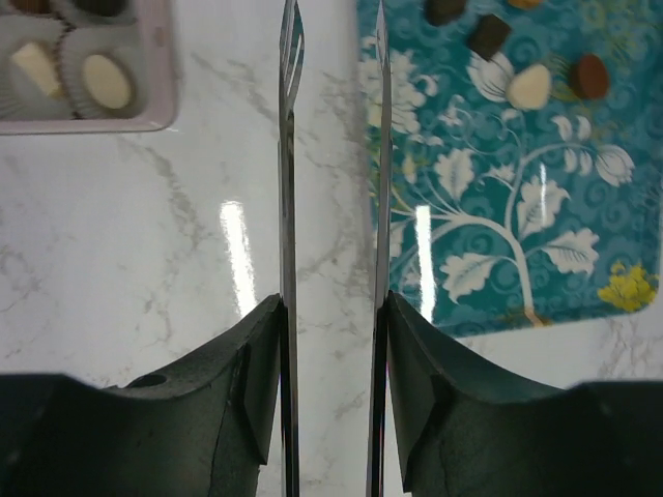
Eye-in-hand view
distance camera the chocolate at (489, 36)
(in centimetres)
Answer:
31.5 centimetres
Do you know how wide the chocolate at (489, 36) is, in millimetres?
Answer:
25 millimetres
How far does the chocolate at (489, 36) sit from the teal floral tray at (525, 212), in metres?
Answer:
0.150 metres
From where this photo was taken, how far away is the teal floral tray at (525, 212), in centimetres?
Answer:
36.2 centimetres
